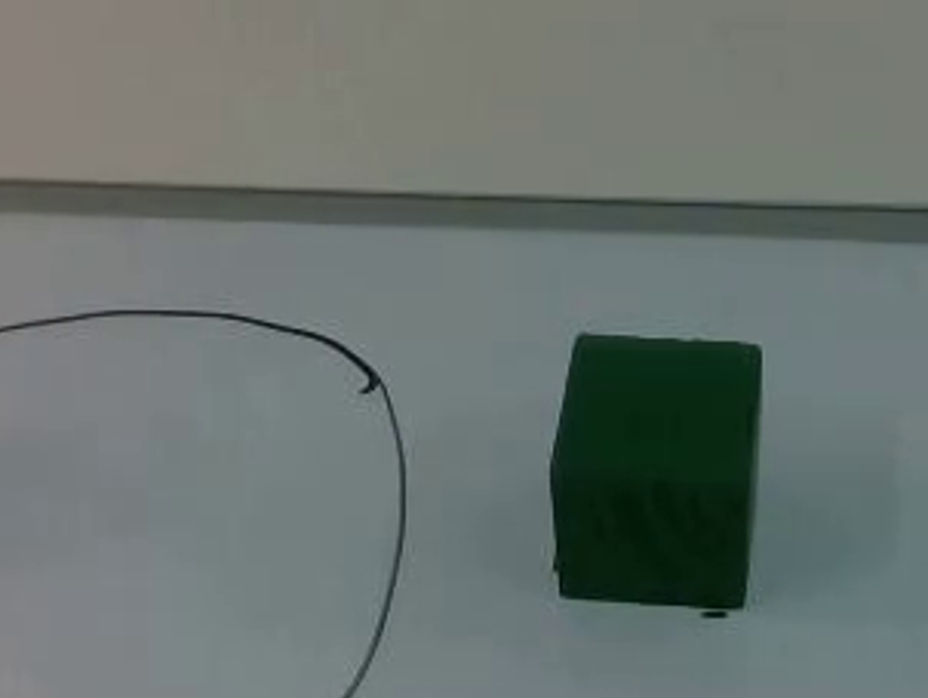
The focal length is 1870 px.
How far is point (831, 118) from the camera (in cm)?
62.8
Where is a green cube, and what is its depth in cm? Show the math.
Location: (659, 422)
Opposite edges: (645, 604), (661, 340)
Size in pixels = √((661 − 645)² + (604 − 340)²) = 264 px
Actual size ≈ 6.8 cm
Depth = focal length × actual size / size in pixels = 1870 × 6.8 / 264 = 48.2 cm
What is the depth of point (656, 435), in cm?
45.7
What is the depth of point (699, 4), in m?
0.68
